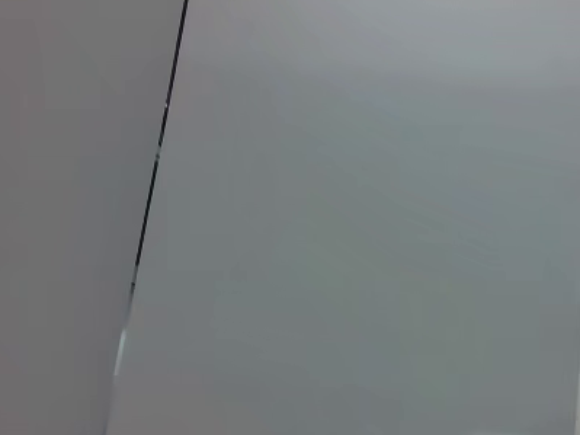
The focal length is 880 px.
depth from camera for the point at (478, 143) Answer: The point at (478, 143) sits about 78.5 centimeters away.
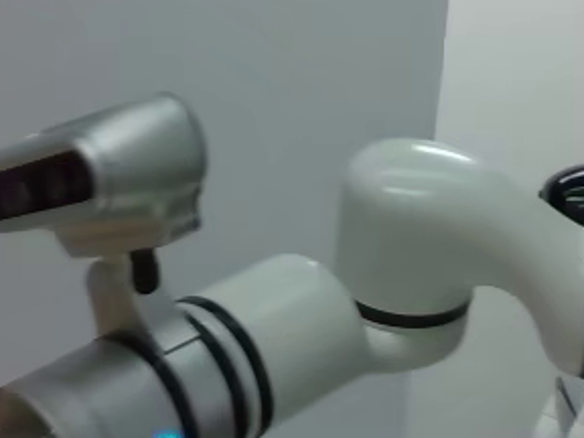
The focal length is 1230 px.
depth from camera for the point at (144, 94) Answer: The point at (144, 94) sits about 84.4 centimeters away.
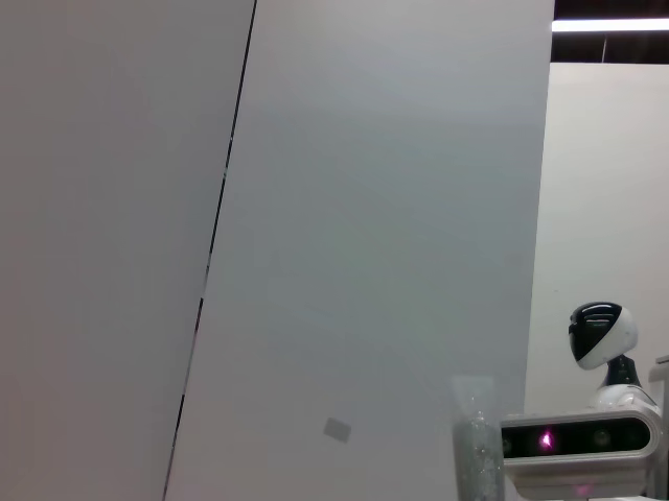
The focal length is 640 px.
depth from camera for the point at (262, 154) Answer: The point at (262, 154) sits about 83.6 centimeters away.
